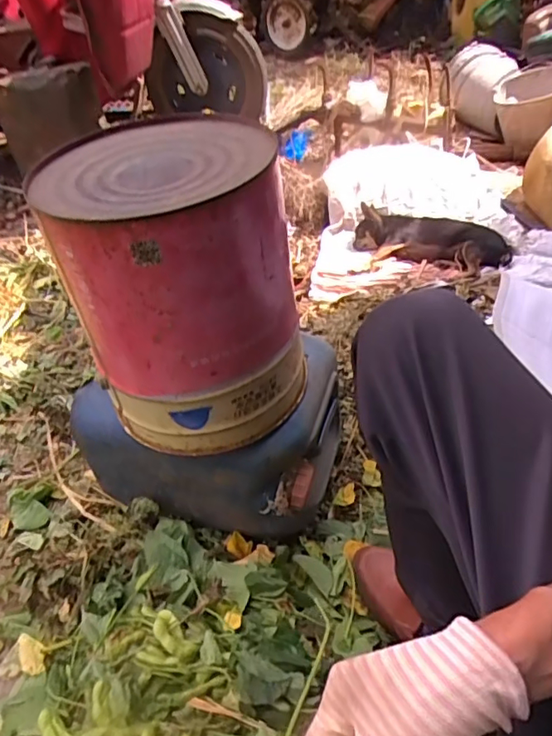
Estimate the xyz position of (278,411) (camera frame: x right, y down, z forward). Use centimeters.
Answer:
(0.4, 5.9, 72.9)

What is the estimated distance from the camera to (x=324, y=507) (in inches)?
36.41

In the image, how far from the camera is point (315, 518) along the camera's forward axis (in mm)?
910

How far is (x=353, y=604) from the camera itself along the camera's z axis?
0.799m

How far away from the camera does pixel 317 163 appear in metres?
2.252

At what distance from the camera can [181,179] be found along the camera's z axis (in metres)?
0.573

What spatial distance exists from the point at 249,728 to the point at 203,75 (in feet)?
8.711

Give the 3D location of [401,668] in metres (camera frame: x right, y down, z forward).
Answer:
(0.072, 0.172, 0.307)

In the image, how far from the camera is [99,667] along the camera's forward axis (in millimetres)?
624

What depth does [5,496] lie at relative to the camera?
3.408ft

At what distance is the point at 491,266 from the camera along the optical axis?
1.445 metres

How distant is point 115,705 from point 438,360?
0.494m

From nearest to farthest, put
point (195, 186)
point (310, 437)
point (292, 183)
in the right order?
1. point (195, 186)
2. point (310, 437)
3. point (292, 183)

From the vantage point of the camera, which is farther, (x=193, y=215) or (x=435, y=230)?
(x=435, y=230)

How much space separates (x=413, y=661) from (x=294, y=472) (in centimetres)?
46.8

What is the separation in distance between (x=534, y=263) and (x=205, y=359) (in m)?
1.183

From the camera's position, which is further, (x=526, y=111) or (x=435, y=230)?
(x=526, y=111)

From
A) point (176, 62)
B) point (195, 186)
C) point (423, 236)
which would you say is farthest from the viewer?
point (176, 62)

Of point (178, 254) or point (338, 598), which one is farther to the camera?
point (338, 598)

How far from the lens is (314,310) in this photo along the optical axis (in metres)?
1.434

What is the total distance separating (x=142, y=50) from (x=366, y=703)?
2322 mm

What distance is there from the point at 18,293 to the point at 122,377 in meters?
1.152

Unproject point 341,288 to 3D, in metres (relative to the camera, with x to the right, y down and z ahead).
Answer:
(0.181, -0.220, 1.473)
